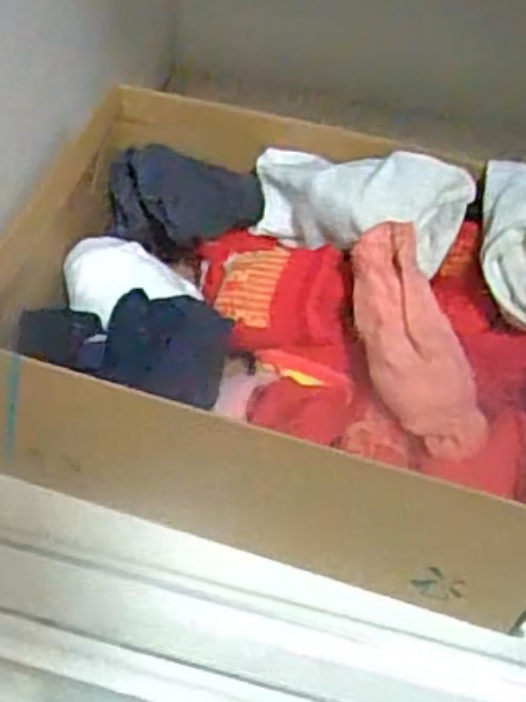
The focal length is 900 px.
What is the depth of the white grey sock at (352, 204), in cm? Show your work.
Opposite edges: (255, 169), (464, 221)
Physical size ≈ 13.6 cm
Apparent size = √((464 − 255)² + (221 − 169)²) = 215 px
Distance = focal length × physical size / apparent size = 900 × 13.6 / 215 = 56.9 cm
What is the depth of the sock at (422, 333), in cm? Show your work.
Opposite edges: (366, 231), (462, 459)
Physical size ≈ 14.2 cm
Apparent size = √((462 − 366)² + (459 − 231)²) = 247 px
Distance = focal length × physical size / apparent size = 900 × 14.2 / 247 = 51.7 cm
